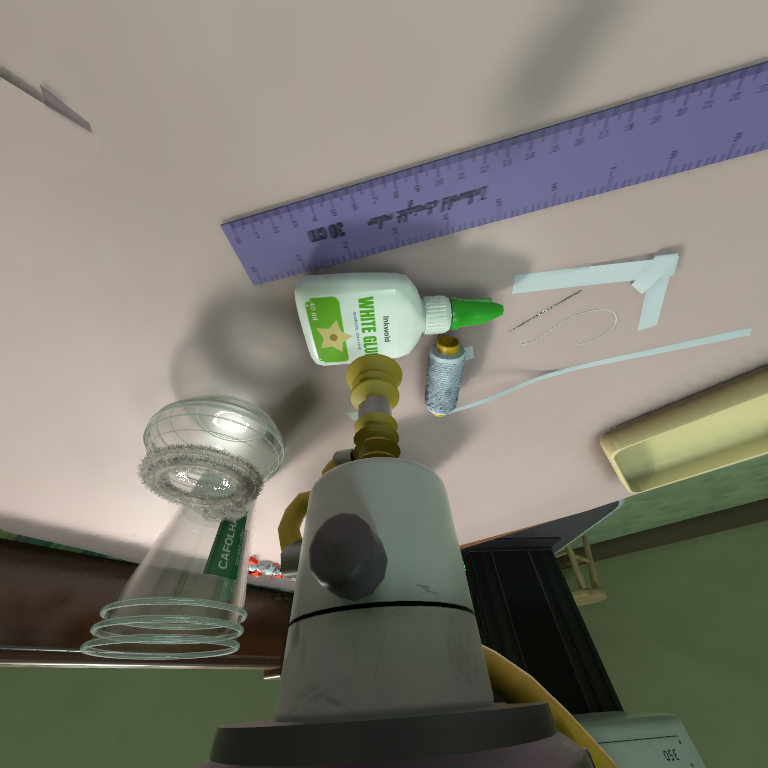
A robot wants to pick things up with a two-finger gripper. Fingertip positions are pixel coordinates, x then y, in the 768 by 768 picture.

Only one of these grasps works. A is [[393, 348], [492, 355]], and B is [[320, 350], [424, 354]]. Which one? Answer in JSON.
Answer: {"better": "A", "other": "finger_hits_object"}

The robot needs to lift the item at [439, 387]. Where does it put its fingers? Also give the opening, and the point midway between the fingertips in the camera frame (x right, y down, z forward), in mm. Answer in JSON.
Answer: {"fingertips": [[410, 371], [473, 367]], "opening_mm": 44, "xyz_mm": [40, -10, 196]}

